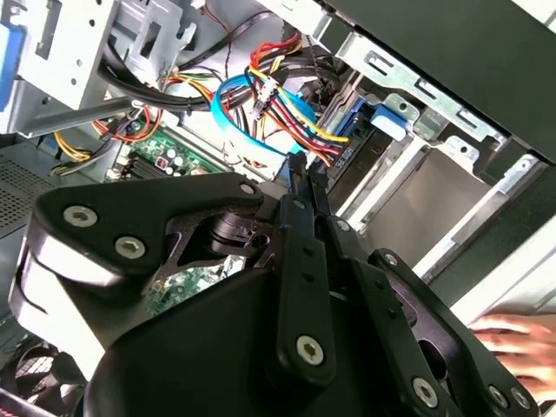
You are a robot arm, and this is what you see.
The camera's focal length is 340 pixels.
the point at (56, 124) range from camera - 22 centimetres.
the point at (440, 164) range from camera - 28 centimetres.
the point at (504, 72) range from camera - 14 centimetres.
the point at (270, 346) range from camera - 7 centimetres.
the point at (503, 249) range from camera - 17 centimetres.
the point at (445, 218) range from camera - 23 centimetres.
